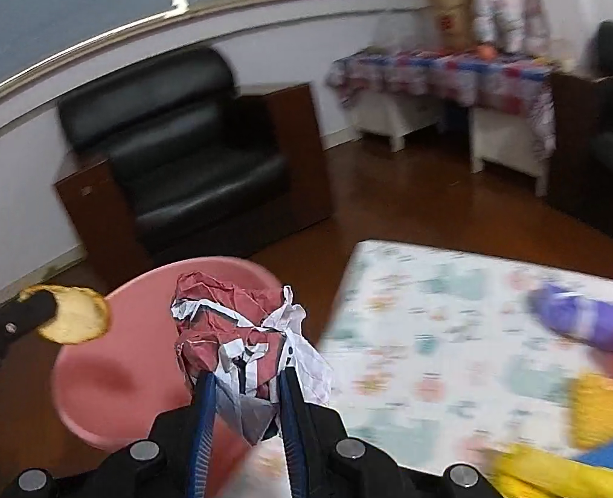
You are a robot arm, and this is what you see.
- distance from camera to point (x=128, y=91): 52.6 inches
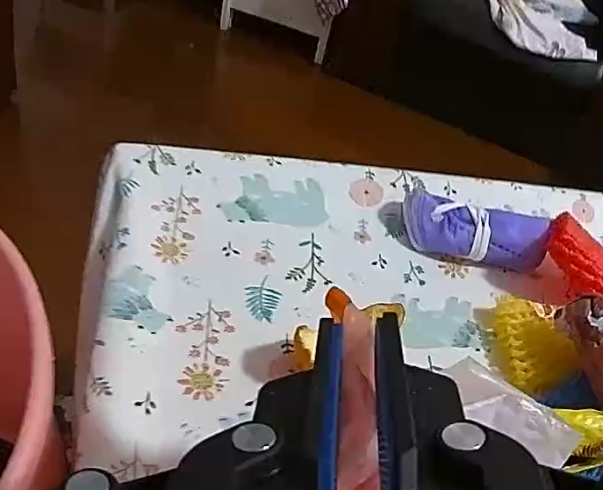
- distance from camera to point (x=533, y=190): 15.4 inches
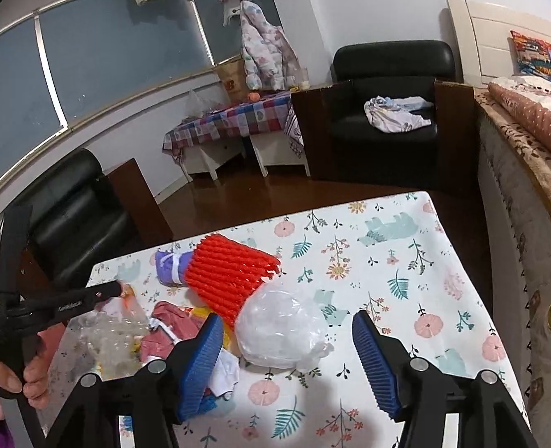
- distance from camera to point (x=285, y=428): 4.8 inches
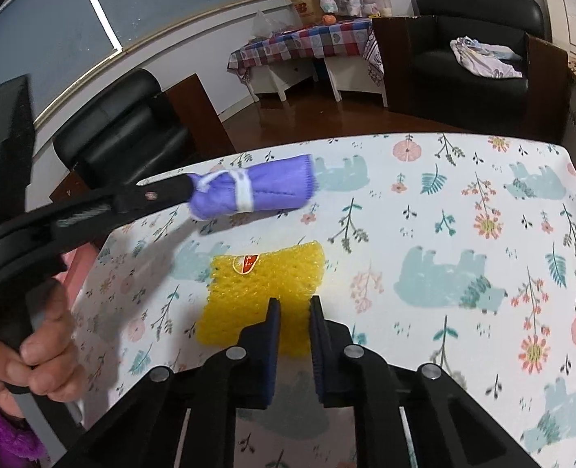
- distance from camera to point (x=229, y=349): 3.0 inches
